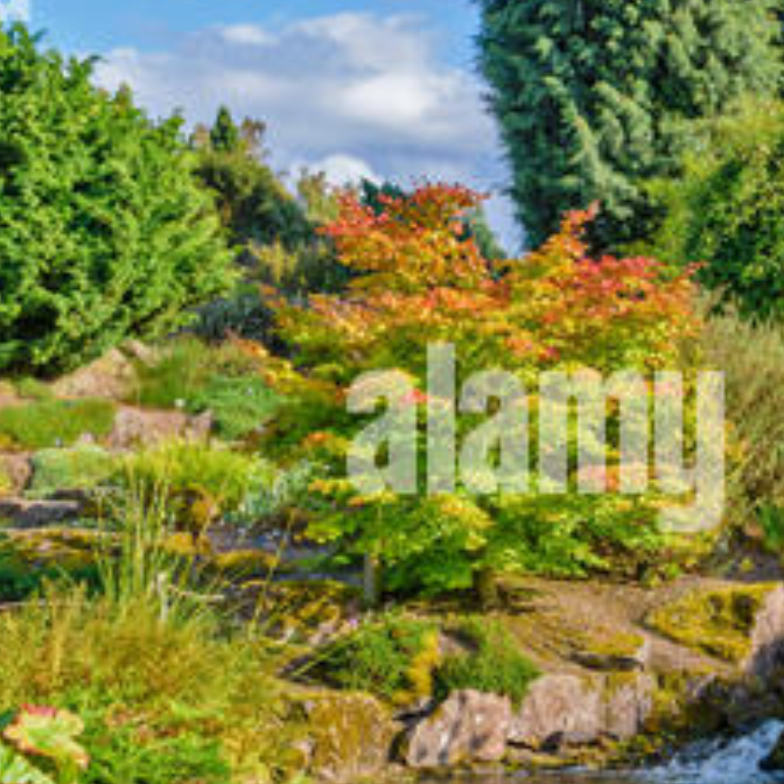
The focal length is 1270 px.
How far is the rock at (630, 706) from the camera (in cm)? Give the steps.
Edges: (630, 672), (630, 738)
Real span ≈ 36.6 cm
Span in pixels = 738 − 672 = 66 px
Distance = focal length × real span ÷ span in pixels = 1270 × 36.6 ÷ 66 = 704.3 cm
